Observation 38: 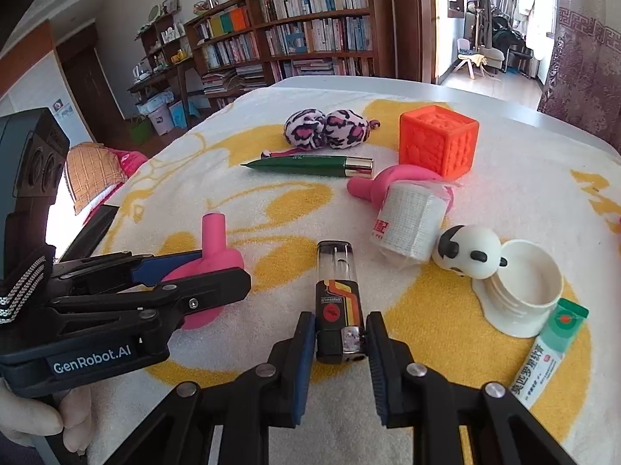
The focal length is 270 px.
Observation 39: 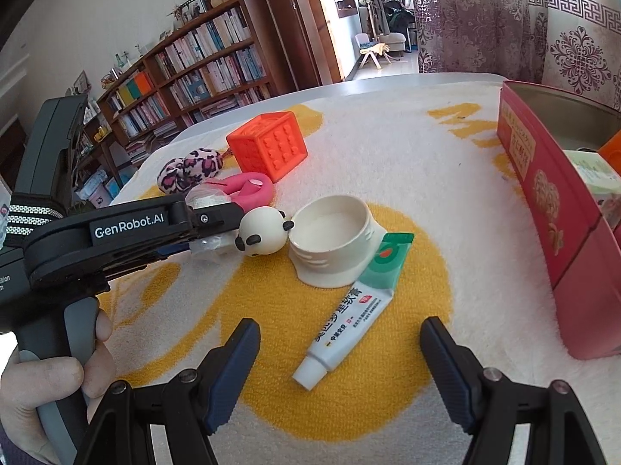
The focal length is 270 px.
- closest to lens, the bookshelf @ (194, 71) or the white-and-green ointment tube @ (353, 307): the white-and-green ointment tube
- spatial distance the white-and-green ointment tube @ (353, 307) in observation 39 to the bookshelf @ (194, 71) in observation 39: 172.1 cm
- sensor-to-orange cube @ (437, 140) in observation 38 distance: 18.4 cm
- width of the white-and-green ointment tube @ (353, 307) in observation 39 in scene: 2.0 cm
